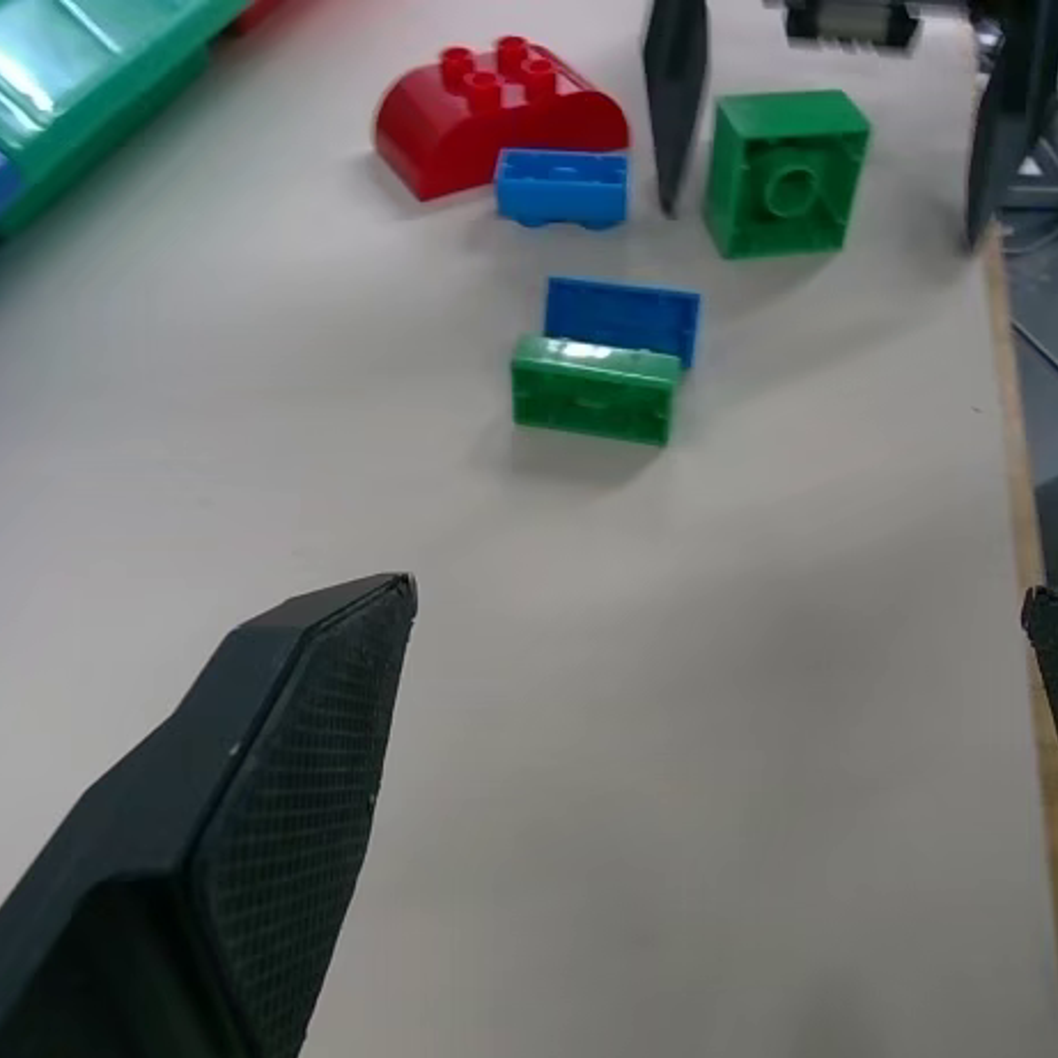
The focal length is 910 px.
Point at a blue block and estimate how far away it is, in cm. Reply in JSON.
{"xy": [545, 184], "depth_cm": 21.8}
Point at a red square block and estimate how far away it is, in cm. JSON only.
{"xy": [462, 109], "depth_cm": 22.5}
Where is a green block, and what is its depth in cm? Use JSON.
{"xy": [788, 150], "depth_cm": 20.5}
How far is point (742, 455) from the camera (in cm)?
17.7
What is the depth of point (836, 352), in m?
0.20
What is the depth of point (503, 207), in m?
0.22
